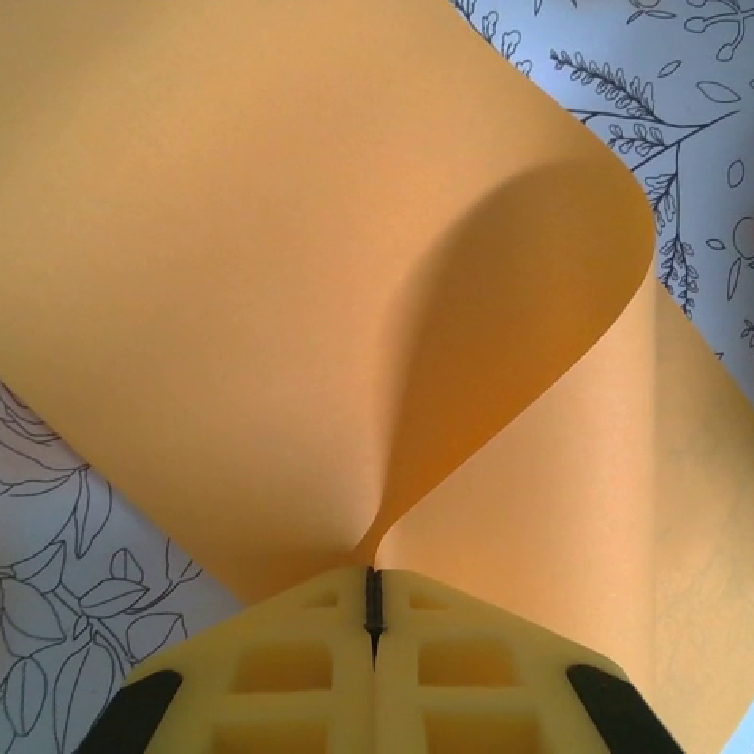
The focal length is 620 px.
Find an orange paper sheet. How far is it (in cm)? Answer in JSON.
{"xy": [290, 274], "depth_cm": 10.0}
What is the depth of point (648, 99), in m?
0.123
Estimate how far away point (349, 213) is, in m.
0.103
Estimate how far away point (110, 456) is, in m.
0.092
